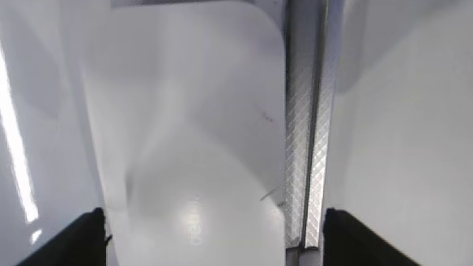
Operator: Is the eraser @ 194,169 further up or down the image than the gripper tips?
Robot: Up
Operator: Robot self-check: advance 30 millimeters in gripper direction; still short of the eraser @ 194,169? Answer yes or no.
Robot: No
